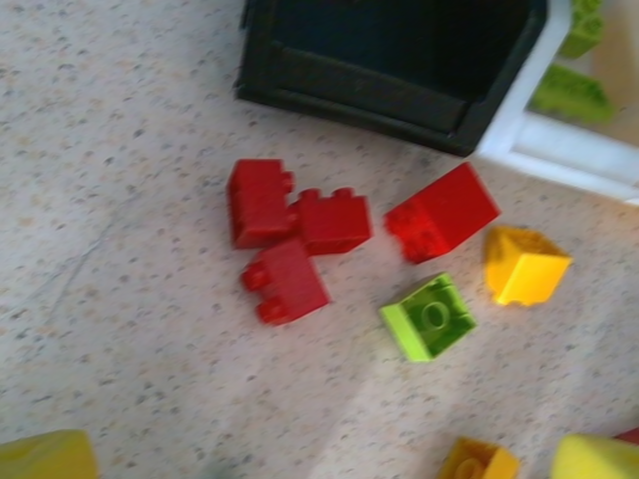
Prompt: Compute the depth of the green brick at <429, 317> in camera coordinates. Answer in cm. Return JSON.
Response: {"answer_cm": 22.6}

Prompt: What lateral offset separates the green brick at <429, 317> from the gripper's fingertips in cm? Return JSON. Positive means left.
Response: {"left_cm": -5.2}

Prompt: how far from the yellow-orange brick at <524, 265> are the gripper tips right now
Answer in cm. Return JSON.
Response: {"answer_cm": 18.2}

